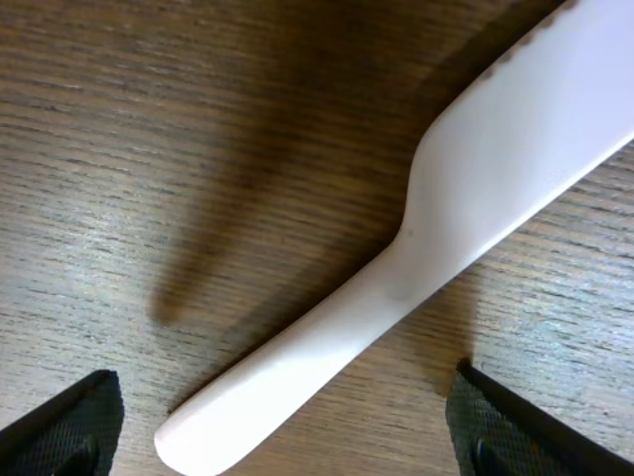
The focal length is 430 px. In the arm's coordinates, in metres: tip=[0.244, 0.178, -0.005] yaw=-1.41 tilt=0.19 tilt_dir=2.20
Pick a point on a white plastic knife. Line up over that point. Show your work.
White plastic knife: pixel (608, 65)
Going straight down, the gripper lands at: (286, 382)
Offset right in the image ≈ 0.045 m
Offset up in the image ≈ 0.069 m
Image right, in the arm's axes = (cos(yaw), sin(yaw)) = (cos(-1.41), sin(-1.41)) = (0.160, -0.987)
Image up, in the arm's axes = (-sin(yaw), cos(yaw)) = (0.987, 0.160)
Move = offset right * image right + offset up * image up = 0.045 * (0.160, -0.987) + 0.069 * (0.987, 0.160) = (0.075, -0.033) m
Goal = tip + move = (0.244, 0.178) + (0.075, -0.033) = (0.319, 0.145) m
Length of the move = sqrt(0.075^2 + (-0.033)^2) = 0.082 m
Already lined up (within 0.02 m)? 0.082 >= 0.02, so no
